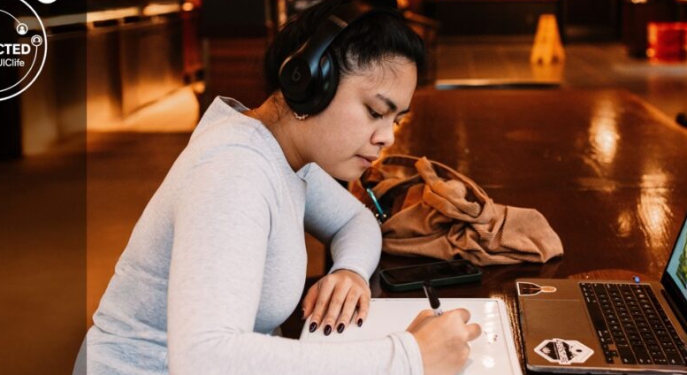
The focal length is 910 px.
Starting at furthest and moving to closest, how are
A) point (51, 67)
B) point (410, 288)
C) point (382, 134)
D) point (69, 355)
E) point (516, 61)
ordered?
point (516, 61)
point (51, 67)
point (69, 355)
point (410, 288)
point (382, 134)

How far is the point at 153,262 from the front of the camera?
1240mm

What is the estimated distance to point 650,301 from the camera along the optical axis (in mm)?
1361

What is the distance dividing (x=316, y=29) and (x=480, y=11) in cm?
1744

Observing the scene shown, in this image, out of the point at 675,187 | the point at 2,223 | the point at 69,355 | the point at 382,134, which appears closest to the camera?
the point at 382,134

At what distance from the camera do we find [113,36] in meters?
8.58

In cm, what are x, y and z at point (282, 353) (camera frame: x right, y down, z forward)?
(-7, 19, 103)

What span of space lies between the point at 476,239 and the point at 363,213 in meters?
0.22

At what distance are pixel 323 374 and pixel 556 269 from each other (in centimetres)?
72

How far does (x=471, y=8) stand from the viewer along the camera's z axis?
18163mm

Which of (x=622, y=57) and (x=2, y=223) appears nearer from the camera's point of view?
(x=2, y=223)

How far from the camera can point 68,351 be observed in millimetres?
3167

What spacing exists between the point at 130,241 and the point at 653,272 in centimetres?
89

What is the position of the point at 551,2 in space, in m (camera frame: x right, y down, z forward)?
(4.13, -3.68, 18.04)

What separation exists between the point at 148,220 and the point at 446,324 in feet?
1.39

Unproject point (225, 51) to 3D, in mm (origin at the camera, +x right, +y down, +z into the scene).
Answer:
(-836, -966, 6538)

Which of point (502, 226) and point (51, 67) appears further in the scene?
point (51, 67)

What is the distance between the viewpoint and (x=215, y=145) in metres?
1.20

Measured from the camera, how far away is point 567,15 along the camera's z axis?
18.3 meters

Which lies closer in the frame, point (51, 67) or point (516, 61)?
point (51, 67)

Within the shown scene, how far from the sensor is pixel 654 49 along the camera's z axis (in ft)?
43.8

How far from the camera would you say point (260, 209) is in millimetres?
1137

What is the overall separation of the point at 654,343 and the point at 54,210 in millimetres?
4402
